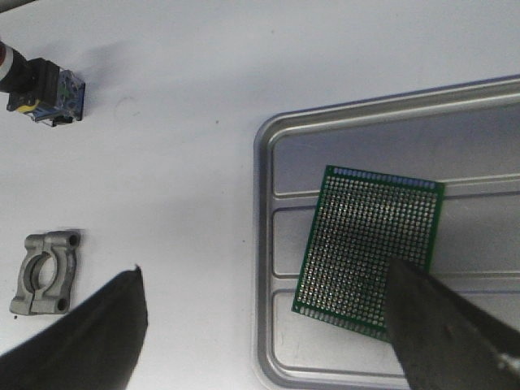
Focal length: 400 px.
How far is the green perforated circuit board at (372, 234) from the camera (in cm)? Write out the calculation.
True span ≈ 8.1 cm
Opposite edges: (349, 330), (388, 173)
Apparent span = √((388 − 349)² + (330 − 173)²) = 162 px
Depth = focal length × true span / apparent span = 400 × 8.1 / 162 = 20.0 cm
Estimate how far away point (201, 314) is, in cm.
22.9
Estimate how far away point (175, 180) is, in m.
0.260
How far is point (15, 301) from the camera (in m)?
0.263
